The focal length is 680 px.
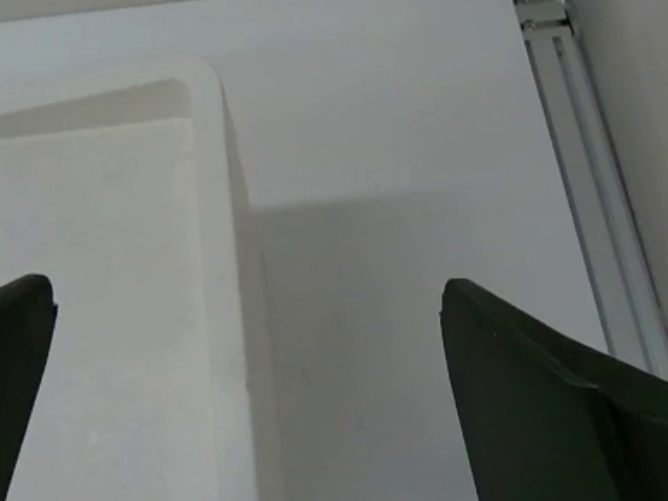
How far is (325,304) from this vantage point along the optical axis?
0.552m

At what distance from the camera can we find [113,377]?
286 millimetres

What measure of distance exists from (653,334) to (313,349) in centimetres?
28.3

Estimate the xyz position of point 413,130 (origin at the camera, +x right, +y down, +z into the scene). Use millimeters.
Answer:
(69, -106, 602)

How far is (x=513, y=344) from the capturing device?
0.106 meters

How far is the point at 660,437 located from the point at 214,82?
0.255 m

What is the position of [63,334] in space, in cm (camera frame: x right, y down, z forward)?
(-11.9, 3.7, 29.1)

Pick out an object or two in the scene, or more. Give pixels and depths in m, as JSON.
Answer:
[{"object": "metal rail", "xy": [592, 192], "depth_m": 0.619}]

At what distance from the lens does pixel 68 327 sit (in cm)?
29.2

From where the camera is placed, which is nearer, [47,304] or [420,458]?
[47,304]

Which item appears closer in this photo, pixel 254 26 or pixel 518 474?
pixel 518 474

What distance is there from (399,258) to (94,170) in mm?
307

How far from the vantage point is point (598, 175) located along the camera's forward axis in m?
0.626

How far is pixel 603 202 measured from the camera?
0.619 m

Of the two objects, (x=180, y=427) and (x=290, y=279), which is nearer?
(x=180, y=427)

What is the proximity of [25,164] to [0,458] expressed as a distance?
22.6 centimetres

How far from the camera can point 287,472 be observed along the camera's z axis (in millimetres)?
512

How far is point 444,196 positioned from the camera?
1.920 feet
